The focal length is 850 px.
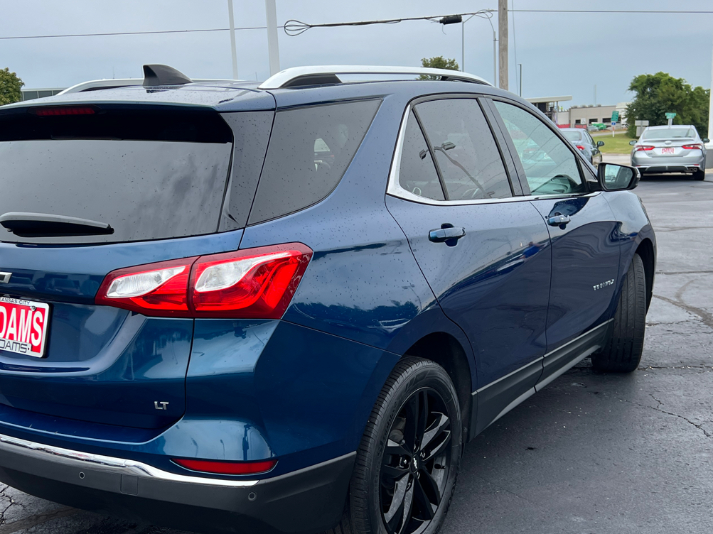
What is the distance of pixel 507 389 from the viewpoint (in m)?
3.78

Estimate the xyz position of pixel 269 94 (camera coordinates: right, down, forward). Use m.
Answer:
(-0.29, -0.57, 2.83)

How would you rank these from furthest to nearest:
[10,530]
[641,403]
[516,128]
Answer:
[641,403] > [516,128] > [10,530]

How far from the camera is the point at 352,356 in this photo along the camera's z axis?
8.73 ft

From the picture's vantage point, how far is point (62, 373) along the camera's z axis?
2.49 metres

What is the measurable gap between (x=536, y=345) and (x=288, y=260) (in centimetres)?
188

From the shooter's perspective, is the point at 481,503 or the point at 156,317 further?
the point at 481,503

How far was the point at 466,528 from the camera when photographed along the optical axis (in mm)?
3466

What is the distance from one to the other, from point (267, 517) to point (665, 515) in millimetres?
1934

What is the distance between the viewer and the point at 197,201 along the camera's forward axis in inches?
98.0

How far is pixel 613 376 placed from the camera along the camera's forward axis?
221 inches

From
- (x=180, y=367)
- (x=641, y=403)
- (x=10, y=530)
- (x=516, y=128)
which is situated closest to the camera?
(x=180, y=367)

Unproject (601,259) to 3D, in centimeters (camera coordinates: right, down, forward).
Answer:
(134, -4, 476)

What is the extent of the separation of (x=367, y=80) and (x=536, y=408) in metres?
2.45

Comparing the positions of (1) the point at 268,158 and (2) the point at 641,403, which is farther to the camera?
(2) the point at 641,403

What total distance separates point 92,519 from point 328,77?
6.83 feet

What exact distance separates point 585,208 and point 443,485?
6.39 feet

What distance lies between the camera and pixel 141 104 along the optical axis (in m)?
2.68

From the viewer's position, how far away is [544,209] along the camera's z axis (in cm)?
410

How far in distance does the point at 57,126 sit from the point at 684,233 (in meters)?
11.7

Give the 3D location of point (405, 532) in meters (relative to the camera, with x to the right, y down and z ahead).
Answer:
(0.18, 0.99, 3.14)

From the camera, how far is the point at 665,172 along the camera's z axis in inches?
990

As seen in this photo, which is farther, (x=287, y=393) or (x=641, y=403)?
(x=641, y=403)
